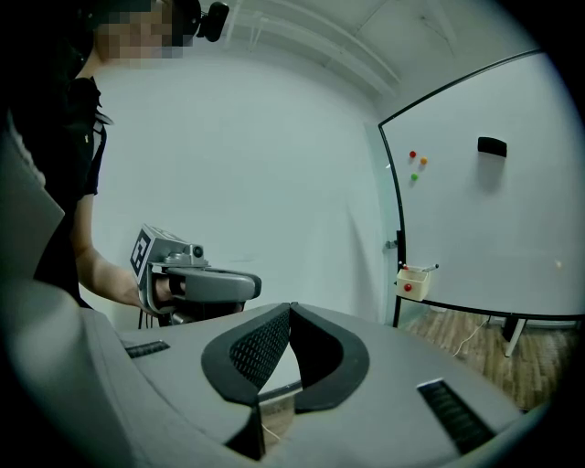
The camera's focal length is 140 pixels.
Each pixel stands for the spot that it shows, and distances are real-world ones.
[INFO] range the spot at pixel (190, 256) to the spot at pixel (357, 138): 162.8 centimetres
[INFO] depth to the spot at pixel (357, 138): 117.7 centimetres
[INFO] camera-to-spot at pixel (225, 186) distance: 65.0 centimetres
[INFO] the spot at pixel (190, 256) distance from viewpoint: 16.8 centimetres
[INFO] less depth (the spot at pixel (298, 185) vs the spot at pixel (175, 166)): The spot at pixel (175, 166)
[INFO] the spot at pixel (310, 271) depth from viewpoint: 83.1 centimetres
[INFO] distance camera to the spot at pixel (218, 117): 63.5 centimetres
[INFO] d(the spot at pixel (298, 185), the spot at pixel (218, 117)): 66.0 centimetres
